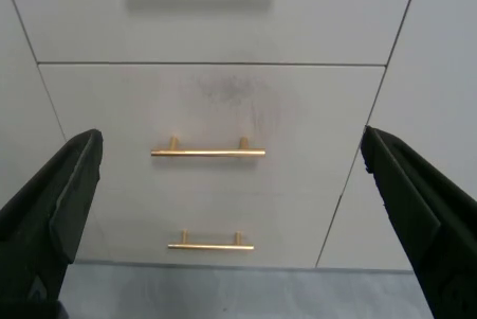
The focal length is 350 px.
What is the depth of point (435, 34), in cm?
36.6
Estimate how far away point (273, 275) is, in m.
0.77
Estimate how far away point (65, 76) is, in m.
0.42
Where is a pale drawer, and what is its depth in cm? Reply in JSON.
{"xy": [317, 14], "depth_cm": 35.6}
